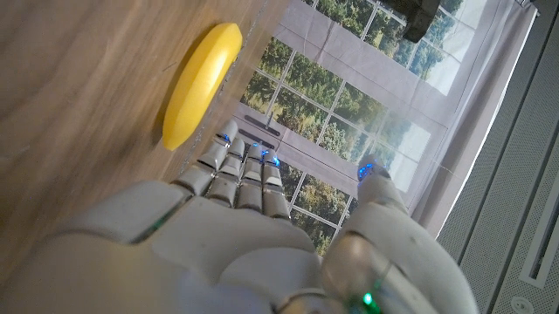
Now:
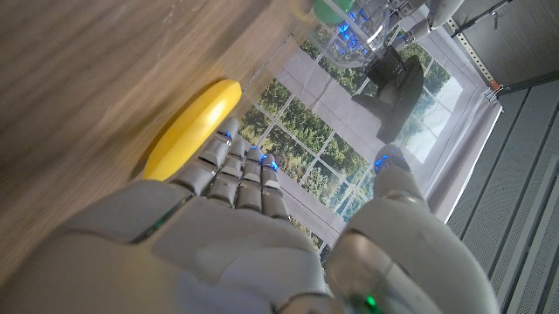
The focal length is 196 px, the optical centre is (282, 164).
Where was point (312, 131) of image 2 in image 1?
[321, 85]
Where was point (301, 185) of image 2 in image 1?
[319, 144]
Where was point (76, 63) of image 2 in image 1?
out of view
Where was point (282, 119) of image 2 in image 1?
[288, 79]
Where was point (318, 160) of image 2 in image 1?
[332, 115]
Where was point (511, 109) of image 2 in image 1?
[546, 13]
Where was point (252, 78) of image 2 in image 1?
[250, 32]
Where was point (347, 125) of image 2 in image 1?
[357, 71]
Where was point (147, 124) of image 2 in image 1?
[153, 74]
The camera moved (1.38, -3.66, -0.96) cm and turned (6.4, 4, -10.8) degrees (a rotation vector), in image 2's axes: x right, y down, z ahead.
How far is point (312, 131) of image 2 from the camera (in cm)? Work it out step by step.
In image 1: (321, 85)
Lens distortion: small, but non-square pixels can throw off triangulation
Depth ≈ 70.9 cm
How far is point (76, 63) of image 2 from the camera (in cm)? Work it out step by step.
In image 1: out of view, so can't triangulate
Depth ≈ 8.4 cm
